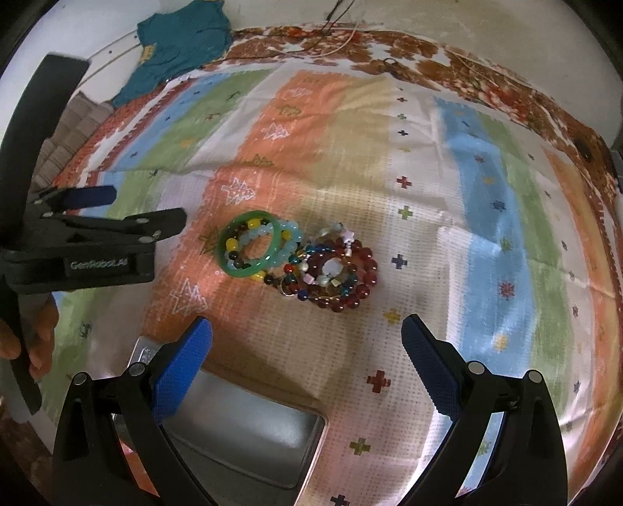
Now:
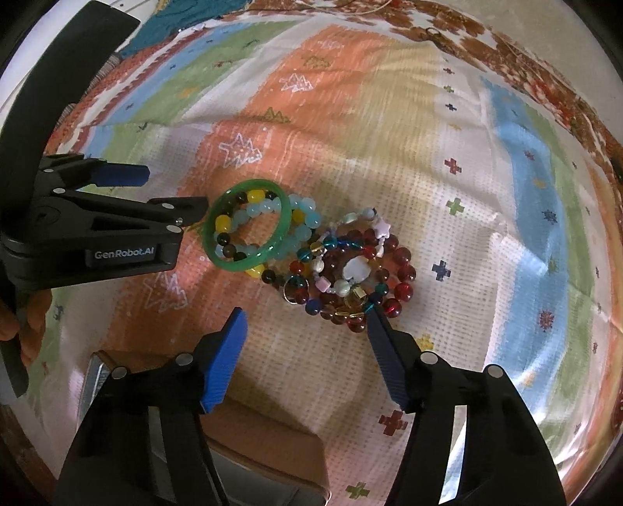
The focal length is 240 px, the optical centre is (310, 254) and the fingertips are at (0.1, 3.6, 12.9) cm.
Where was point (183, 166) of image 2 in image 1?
[193, 205]
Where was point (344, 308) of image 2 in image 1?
[325, 294]
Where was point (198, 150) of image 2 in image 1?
[204, 192]
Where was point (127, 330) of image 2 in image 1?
[157, 332]
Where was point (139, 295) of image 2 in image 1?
[167, 303]
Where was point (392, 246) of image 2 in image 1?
[357, 247]
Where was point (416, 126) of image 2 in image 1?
[371, 155]
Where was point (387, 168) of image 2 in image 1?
[348, 192]
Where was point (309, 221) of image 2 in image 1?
[295, 237]
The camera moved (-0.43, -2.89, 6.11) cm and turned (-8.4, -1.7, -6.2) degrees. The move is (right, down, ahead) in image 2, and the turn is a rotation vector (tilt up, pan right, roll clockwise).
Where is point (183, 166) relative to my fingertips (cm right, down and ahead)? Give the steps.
Match in image 1: (193, 205)
Lens distortion: too large to triangulate
Depth ≈ 19.6 cm
Right of the camera ≈ -12.2 cm
Down from the camera ≈ -8.4 cm
Offset = (right, down, depth) − fingertips = (-12.2, -8.4, 19.6) − (0.1, 3.6, 12.9) = (-12.3, -12.0, 6.7) cm
If I closed now, would that point be between the fingertips? no
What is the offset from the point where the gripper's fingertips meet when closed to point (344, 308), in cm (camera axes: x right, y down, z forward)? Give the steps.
Match in image 1: (325, 294)
Lens distortion: small
Without the rotation = (325, 294) rotated by (8.4, 1.7, 6.2) degrees = (329, 260)
Disparity in y = 260 − 308 = -48 px
Pixels from centre = 260 − 254 = 6 px
Depth = (focal length × move down − pixels from centre × move ahead) / disparity = (240 × (-2.89) − 6 × 6.11) / (-48) = (-693.6 − 36.66) / (-48) = -730.26 / (-48) = 15.2 cm
Right of the camera = (x − centre x) × depth / focal length = (344 − 310) × 15.2 / 240 = 2.2 cm
Down from the camera = (y − centre y) × depth / focal length = (308 − 254) × 15.2 / 240 = 3.4 cm
Offset = (right, down, depth) − fingertips = (2.2, 3.4, 15.2) − (0.1, 3.6, 12.9) = (2.1, -0.2, 2.3) cm
If I closed now, would that point be between the fingertips? no
